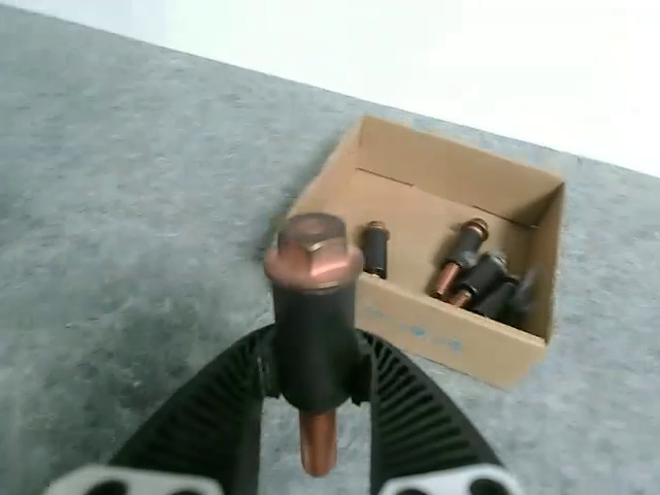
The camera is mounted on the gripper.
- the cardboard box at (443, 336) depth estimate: 0.250 m
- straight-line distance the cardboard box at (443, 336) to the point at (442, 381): 0.030 m
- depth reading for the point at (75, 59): 0.457 m
